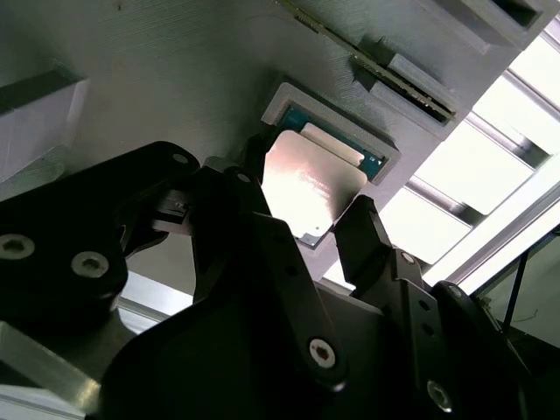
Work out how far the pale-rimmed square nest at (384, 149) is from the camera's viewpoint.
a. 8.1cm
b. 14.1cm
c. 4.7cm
b.

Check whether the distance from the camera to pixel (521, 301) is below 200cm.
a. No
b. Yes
b.

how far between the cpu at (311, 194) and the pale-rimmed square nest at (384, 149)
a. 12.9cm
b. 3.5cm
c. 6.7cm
b.

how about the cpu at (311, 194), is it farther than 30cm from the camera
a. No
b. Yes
a.

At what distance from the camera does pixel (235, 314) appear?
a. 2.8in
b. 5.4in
a.

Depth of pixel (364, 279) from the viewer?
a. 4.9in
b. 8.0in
a.

